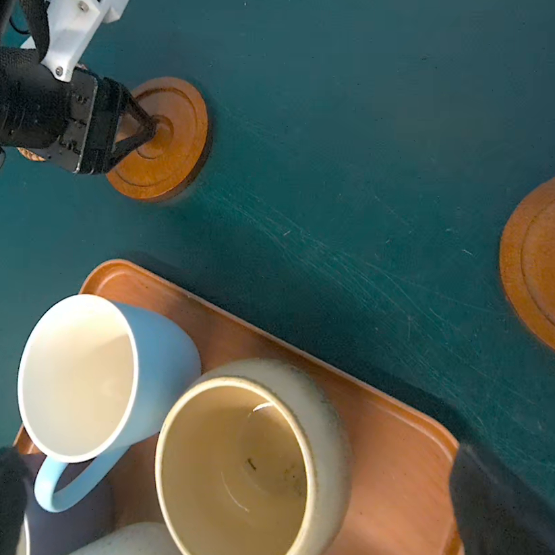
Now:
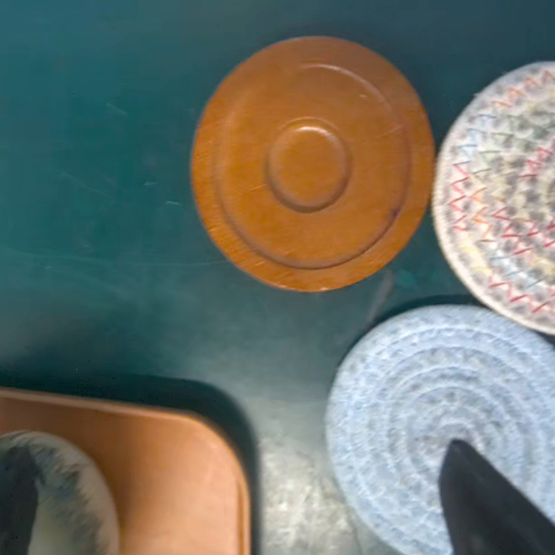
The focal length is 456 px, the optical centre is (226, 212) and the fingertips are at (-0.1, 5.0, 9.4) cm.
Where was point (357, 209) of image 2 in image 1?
out of view
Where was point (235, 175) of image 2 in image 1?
[541, 251]
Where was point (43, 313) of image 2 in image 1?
[318, 290]
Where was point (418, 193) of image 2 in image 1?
out of view
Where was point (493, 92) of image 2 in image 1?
out of view
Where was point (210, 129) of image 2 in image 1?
[530, 208]
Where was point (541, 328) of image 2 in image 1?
out of view
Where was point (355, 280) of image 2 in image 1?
out of view
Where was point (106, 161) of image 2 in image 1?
[418, 201]
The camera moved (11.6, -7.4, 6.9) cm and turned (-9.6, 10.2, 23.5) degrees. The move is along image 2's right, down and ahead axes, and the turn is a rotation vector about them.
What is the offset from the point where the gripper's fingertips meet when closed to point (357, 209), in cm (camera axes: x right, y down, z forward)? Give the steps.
Match in image 1: out of view, so can't triangulate
Depth by eye ~ 20.6 cm
Right of the camera = (x - centre x) * depth / focal length = (357 - 226) * 20.6 / 456 = 5.9 cm
Down from the camera = (y - centre y) * depth / focal length = (209 - 212) * 20.6 / 456 = -0.1 cm
Offset = (right, down, depth) - fingertips = (5.9, -0.1, 20.6) - (-0.1, 5.0, 9.4) = (6.0, -5.1, 11.2) cm
Between the fingers? no
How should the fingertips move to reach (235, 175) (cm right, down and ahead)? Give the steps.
Match in image 1: (541, 251)
Lens distortion: small
With the camera's turn undone = (541, 251) rotated by (9.6, -10.2, -23.5) degrees = (416, 73)
Shift in x = 416 - 235 = 181 px
Pixels from centre = 416 - 226 = 190 px
Depth = (focal length * move right - pixels from centre * move ahead) / shift = (456 * 11.6 - 190 * 6.9) / 181 = (5289.6 - 1311) / 181 = 3978.6 / 181 = 22.0 cm
Right of the camera = (x - centre x) * depth / focal length = (235 - 226) * 22.0 / 456 = 0.4 cm
Down from the camera = (y - centre y) * depth / focal length = (175 - 212) * 22.0 / 456 = -1.8 cm
Offset = (right, down, depth) - fingertips = (0.4, -1.8, 22.0) - (-0.1, 5.0, 9.4) = (0.5, -6.8, 12.6) cm
Between the fingers? no
